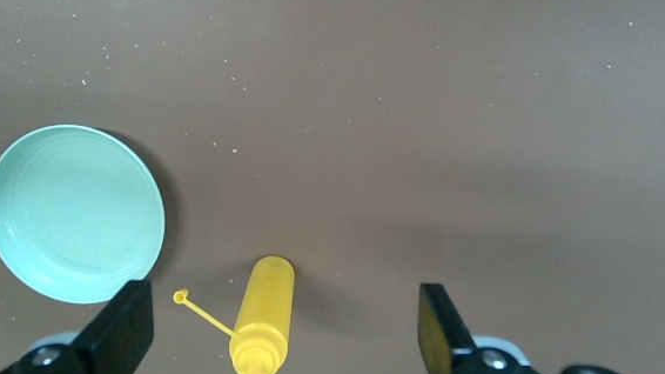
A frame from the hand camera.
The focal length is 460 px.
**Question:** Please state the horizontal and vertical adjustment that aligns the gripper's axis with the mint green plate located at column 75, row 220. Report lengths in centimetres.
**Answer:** left by 26.1 cm; down by 8.4 cm

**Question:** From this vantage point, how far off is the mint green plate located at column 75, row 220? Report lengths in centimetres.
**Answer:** roughly 50.7 cm

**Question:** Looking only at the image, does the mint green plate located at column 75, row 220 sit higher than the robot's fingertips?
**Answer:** yes

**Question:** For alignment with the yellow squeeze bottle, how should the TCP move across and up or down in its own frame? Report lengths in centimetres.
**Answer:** left by 3.6 cm; down by 13.5 cm

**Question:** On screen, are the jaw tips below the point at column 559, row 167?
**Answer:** yes

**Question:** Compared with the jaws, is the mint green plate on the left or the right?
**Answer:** left

